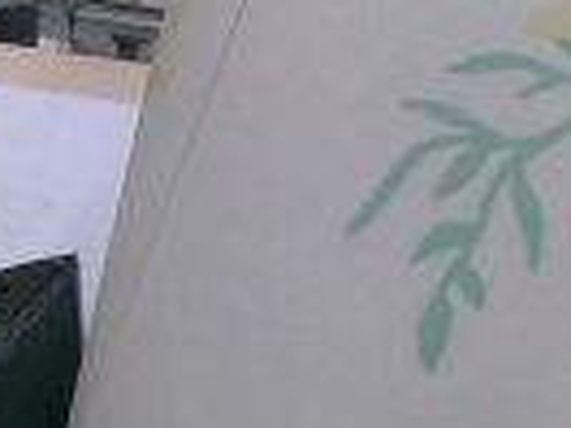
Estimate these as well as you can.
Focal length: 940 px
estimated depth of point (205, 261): 6.6 cm
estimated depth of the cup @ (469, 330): 6.1 cm
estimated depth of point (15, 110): 50.5 cm
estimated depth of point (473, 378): 6.0 cm
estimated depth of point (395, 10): 6.6 cm
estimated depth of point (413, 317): 6.1 cm
